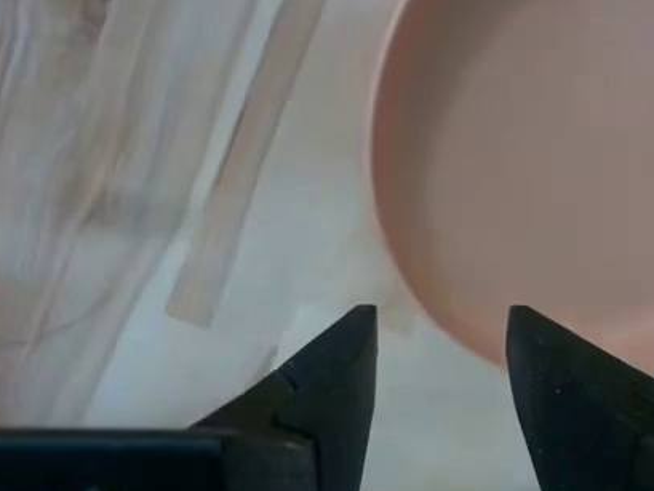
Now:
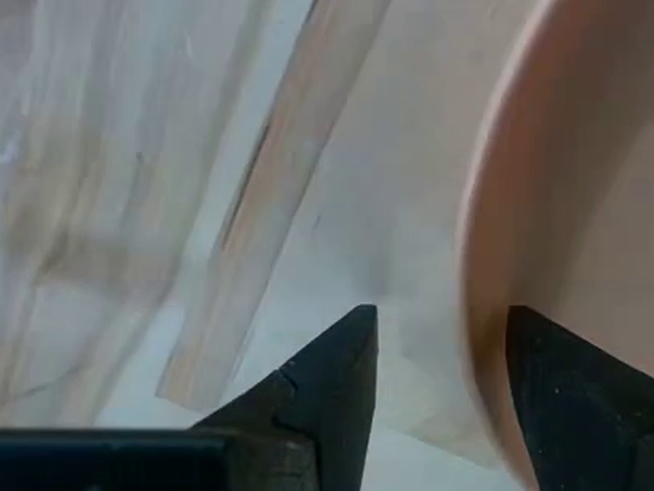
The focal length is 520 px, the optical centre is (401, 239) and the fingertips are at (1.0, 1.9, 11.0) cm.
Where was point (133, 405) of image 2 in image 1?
[148, 323]
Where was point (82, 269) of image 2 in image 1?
[114, 218]
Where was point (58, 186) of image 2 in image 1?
[101, 160]
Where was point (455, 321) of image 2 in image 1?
[374, 229]
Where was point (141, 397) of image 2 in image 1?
[154, 316]
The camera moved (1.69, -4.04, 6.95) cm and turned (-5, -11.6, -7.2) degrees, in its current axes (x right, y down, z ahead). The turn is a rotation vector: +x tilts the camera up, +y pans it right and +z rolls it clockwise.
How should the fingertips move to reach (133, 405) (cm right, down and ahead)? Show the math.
In image 1: (148, 323)
Lens distortion: small
Corrected for the turn = (148, 323) rotated by (5, 11.6, 7.2) degrees = (264, 249)
Shift in y = 249 - 405 = -156 px
Pixels from centre = 249 - 239 = 10 px
Depth = (focal length * move down - pixels from centre * move ahead) / shift = (520 * (-4.04) - 10 * 6.95) / (-156) = (-2100.8 - 69.5) / (-156) = -2170.3 / (-156) = 13.9 cm
Right of the camera = (x - centre x) * depth / focal length = (133 - 401) * 13.9 / 520 = -7.2 cm
Down from the camera = (y - centre y) * depth / focal length = (405 - 239) * 13.9 / 520 = 4.4 cm
Offset = (right, down, depth) - fingertips = (-7.2, 4.4, 13.9) - (1.0, 1.9, 11.0) = (-8.2, 2.5, 2.9) cm
Would closing now pinch that exact spot? no
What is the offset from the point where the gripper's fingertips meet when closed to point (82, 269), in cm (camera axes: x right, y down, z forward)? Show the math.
In image 1: (114, 218)
Lens distortion: small
Corrected for the turn = (114, 218) rotated by (5, 11.6, 7.2) degrees = (244, 149)
Shift in x = 244 - 82 = 162 px
Pixels from centre = 244 - 401 = -157 px
Depth = (focal length * move right - pixels from centre * move ahead) / shift = (520 * 1.69 - (-157) * 6.95) / 162 = (878.8 - (-1091.15)) / 162 = 1969.95 / 162 = 12.2 cm
Right of the camera = (x - centre x) * depth / focal length = (82 - 401) * 12.2 / 520 = -7.5 cm
Down from the camera = (y - centre y) * depth / focal length = (269 - 239) * 12.2 / 520 = 0.7 cm
Offset = (right, down, depth) - fingertips = (-7.5, 0.7, 12.2) - (1.0, 1.9, 11.0) = (-8.5, -1.2, 1.2) cm
Would closing now pinch that exact spot? no
